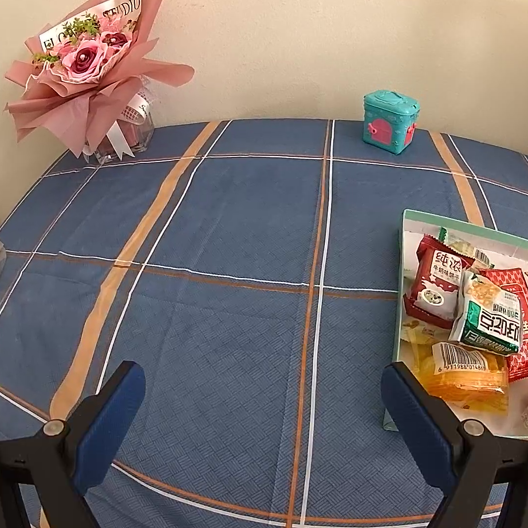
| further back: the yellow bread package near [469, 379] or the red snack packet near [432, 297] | The red snack packet |
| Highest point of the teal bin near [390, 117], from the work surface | 3.2 inches |
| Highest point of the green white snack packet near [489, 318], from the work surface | 2.5 inches |
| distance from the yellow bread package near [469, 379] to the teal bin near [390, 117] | 14.9 inches |
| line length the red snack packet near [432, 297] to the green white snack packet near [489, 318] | 2.1 inches |
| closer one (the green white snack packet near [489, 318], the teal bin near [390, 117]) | The green white snack packet |
